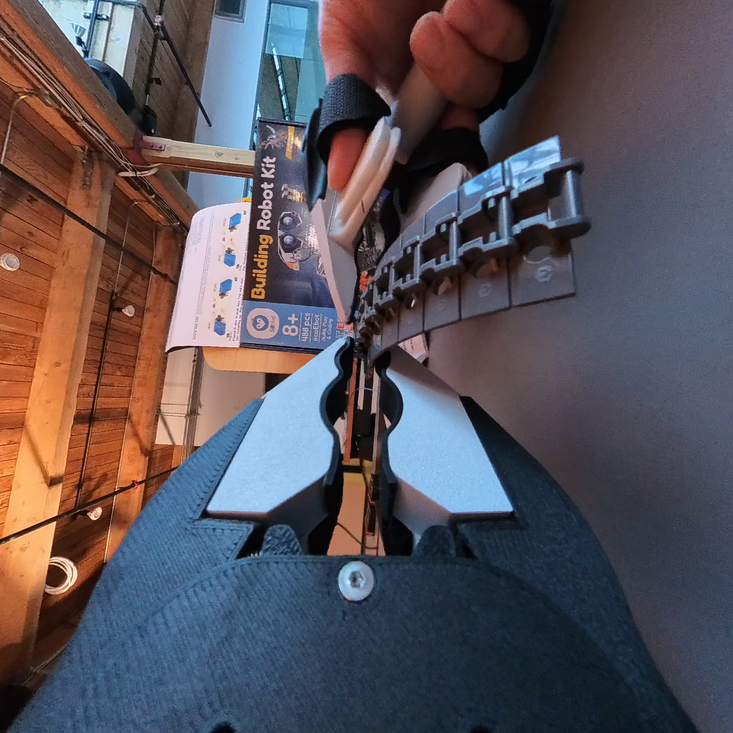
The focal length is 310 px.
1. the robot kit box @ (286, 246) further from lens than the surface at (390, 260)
yes
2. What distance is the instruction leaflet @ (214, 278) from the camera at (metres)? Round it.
Depth: 0.58 metres.
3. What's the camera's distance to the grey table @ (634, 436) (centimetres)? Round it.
Approximately 8 centimetres.
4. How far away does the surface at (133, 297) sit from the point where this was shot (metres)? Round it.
Looks like 3.78 metres.
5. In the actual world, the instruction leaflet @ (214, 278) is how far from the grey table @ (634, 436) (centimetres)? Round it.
Straight line: 64 centimetres.
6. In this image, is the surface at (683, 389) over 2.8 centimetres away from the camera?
yes
